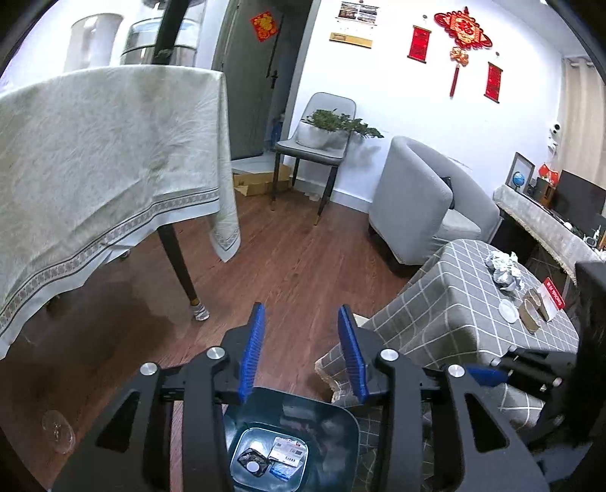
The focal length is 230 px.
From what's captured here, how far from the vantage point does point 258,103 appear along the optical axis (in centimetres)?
220.1

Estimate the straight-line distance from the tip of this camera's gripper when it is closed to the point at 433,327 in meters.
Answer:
0.216

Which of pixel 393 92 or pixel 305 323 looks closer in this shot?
pixel 305 323

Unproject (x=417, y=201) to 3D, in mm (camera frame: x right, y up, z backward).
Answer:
(546, 230, -973)

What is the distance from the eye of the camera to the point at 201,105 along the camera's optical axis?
31.9 cm

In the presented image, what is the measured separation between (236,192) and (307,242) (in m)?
0.733

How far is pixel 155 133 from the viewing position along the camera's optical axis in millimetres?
270

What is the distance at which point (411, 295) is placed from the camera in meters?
0.334

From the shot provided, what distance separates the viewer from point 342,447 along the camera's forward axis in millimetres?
320

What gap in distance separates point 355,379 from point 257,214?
1395 millimetres

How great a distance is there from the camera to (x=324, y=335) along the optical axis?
0.783 metres

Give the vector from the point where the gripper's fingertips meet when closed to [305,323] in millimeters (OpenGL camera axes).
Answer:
(18, -227, -686)

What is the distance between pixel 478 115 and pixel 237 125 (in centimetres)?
226.1

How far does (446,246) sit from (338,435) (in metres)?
0.416

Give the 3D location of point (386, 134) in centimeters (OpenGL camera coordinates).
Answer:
(61.2, 83.5, -144.4)

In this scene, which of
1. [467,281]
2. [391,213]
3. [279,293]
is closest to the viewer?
[467,281]

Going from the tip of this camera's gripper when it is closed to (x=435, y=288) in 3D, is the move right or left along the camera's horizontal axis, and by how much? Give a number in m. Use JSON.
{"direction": "right", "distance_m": 0.192}

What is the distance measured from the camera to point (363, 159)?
1596mm

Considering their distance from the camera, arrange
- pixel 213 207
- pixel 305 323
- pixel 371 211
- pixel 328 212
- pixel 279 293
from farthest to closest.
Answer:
1. pixel 328 212
2. pixel 371 211
3. pixel 279 293
4. pixel 305 323
5. pixel 213 207

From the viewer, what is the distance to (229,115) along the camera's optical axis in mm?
2003

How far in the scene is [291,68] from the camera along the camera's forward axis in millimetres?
2185

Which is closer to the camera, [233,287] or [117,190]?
[117,190]

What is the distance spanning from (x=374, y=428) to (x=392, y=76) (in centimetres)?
186.9

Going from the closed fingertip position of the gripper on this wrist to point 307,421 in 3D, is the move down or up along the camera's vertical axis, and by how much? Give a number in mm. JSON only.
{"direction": "down", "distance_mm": 325}

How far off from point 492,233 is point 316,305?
1416 mm

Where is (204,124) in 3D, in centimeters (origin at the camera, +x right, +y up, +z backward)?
(-17.2, 22.5, -34.4)

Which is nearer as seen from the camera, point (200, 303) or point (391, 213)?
point (200, 303)
